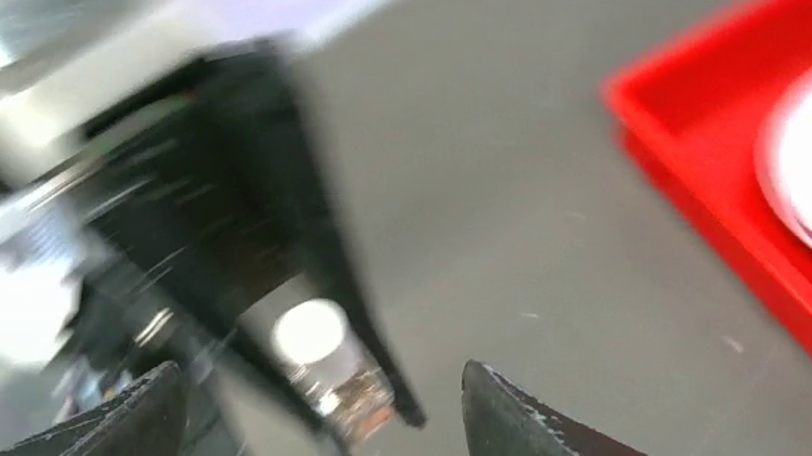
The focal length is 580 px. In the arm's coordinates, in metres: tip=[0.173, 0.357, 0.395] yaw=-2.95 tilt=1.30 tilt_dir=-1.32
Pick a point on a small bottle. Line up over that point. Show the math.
Small bottle: pixel (331, 367)
Where the gripper would land: (327, 375)
Gap right in the picture ≈ 0.001 m
Gap up in the picture ≈ 0.003 m
Picture right, in the arm's axes = (cos(yaw), sin(yaw)) = (cos(-2.95), sin(-2.95)) = (-0.982, -0.190)
Picture up, in the arm's axes = (-sin(yaw), cos(yaw)) = (0.190, -0.982)
Move = gap right * picture right + gap up * picture up = 0.001 * (-0.982, -0.190) + 0.003 * (0.190, -0.982) = (0.000, -0.003) m
New position = tip + move = (0.173, 0.357) + (0.000, -0.003) = (0.173, 0.354) m
Distance to move = sqrt(0.000^2 + (-0.003)^2) = 0.003 m
Lined up before the move (within 0.02 m)? 0.003 < 0.02, so yes
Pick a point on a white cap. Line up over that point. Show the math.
White cap: pixel (308, 333)
Where the gripper would land: (327, 375)
Gap right in the picture ≈ -0.003 m
Gap up in the picture ≈ 0.009 m
Picture right, in the arm's axes = (cos(yaw), sin(yaw)) = (cos(-2.95), sin(-2.95)) = (-0.982, -0.190)
Picture up, in the arm's axes = (-sin(yaw), cos(yaw)) = (0.190, -0.982)
Move = gap right * picture right + gap up * picture up = -0.003 * (-0.982, -0.190) + 0.009 * (0.190, -0.982) = (0.005, -0.008) m
New position = tip + move = (0.173, 0.357) + (0.005, -0.008) = (0.178, 0.349) m
Distance to move = sqrt(0.005^2 + (-0.008)^2) = 0.009 m
Lined up before the move (within 0.02 m)? 0.009 < 0.02, so yes
